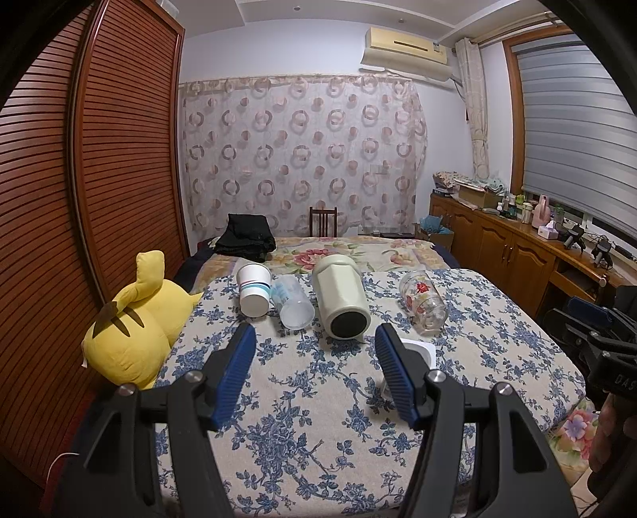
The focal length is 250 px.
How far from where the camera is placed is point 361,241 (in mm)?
1533

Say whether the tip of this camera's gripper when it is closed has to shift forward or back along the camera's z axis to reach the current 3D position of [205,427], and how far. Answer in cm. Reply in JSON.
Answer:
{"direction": "back", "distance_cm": 7.3}

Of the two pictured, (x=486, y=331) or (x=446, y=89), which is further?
(x=446, y=89)

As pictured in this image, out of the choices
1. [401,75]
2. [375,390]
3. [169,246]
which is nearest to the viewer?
[375,390]

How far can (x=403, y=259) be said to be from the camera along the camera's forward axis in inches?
49.69

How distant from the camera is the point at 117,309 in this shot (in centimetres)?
45.1

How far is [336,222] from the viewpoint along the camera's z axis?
2.21m

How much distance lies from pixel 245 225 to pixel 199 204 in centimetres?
104.1

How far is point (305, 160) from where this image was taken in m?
1.98

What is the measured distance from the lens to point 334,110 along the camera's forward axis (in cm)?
180.8

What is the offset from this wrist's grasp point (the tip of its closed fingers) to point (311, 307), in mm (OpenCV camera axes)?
(-8, 30, 245)

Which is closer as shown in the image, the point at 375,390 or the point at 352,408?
the point at 352,408

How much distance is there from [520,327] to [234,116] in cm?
227.3

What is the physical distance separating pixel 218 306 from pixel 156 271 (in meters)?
0.31

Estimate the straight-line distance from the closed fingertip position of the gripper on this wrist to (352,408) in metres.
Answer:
0.18

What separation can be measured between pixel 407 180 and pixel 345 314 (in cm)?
209.4

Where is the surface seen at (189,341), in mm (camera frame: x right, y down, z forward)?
(-201, 121, 335)

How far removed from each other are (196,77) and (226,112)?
554 millimetres

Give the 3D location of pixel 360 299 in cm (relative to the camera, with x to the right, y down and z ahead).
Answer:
(6.2, 4.9, 34.5)

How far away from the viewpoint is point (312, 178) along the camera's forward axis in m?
2.05

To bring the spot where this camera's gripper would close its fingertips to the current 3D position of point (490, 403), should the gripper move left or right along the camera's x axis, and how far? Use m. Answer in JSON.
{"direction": "right", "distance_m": 0.057}

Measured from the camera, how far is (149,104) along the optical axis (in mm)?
719

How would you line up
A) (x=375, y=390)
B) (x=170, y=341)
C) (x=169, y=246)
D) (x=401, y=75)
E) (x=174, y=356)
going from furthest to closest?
(x=401, y=75)
(x=169, y=246)
(x=170, y=341)
(x=174, y=356)
(x=375, y=390)

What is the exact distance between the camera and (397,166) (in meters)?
2.02

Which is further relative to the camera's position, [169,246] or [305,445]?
[169,246]

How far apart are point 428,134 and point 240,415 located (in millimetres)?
2472

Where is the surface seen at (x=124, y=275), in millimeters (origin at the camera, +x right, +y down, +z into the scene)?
(-708, 41, 697)
